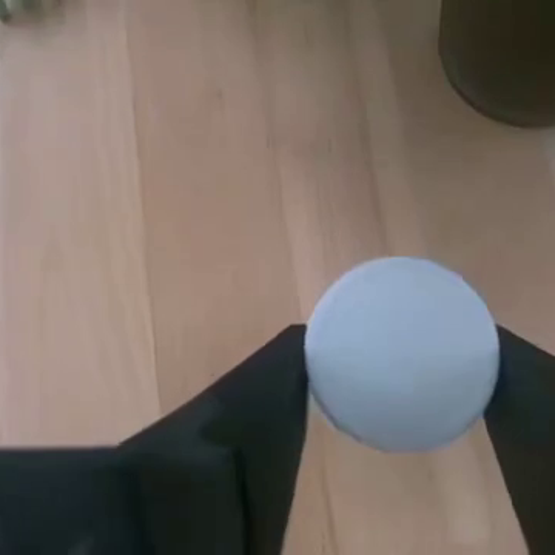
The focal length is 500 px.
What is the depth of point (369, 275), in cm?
9.5
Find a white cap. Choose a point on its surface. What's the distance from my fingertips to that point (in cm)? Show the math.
Where the fingertips would meet: pixel (387, 363), depth ≈ 10.9 cm
White cap: pixel (401, 353), depth ≈ 9.0 cm
Forward = object depth − fingertip depth = 9.0 − 10.9 = -1.9 cm
Right of the fingertips ≈ 0.1 cm
Down from the fingertips ≈ -0.5 cm
Straight-line distance = √(forward² + right² + down²) = √((-1.9)² + 0.1² + (-0.5)²) = 2.0 cm
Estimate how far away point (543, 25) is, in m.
0.126
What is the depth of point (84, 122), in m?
0.173
